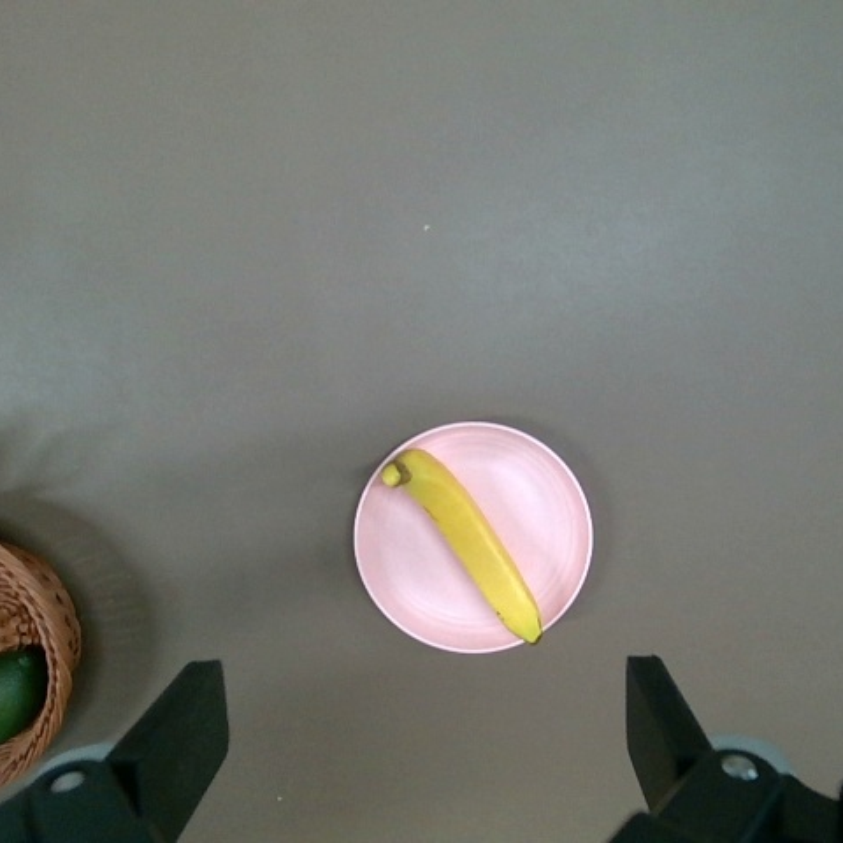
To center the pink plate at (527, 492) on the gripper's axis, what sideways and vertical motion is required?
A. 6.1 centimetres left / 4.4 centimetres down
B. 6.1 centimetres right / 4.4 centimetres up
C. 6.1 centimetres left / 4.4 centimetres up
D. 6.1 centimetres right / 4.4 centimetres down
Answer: D
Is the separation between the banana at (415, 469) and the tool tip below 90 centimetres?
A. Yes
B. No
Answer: A
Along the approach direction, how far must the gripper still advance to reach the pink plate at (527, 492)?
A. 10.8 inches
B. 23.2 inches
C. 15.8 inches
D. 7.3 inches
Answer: C
